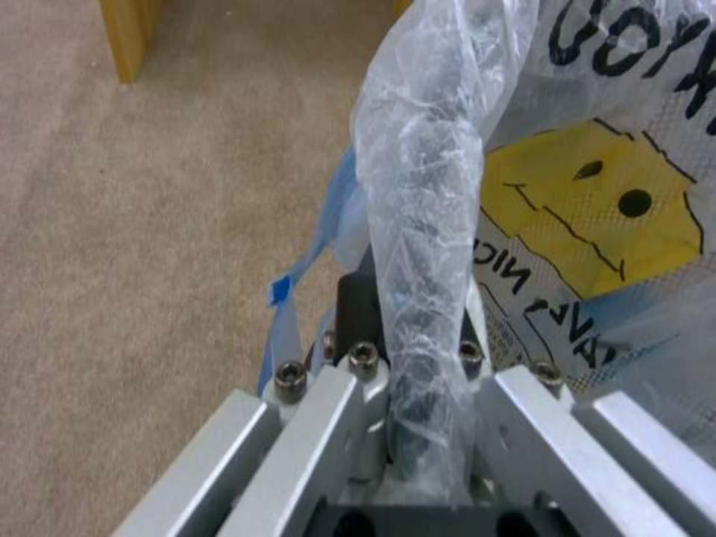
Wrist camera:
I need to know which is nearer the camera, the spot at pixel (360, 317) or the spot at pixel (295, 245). The spot at pixel (360, 317).
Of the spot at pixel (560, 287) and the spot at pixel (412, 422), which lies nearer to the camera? The spot at pixel (412, 422).
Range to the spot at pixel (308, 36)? 93.2 centimetres.
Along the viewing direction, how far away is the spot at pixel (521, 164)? 19.5 centimetres.
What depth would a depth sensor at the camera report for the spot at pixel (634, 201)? 18.4 centimetres.
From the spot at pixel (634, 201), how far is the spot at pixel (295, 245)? 44.2 centimetres.
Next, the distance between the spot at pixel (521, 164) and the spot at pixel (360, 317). 13.0 centimetres.
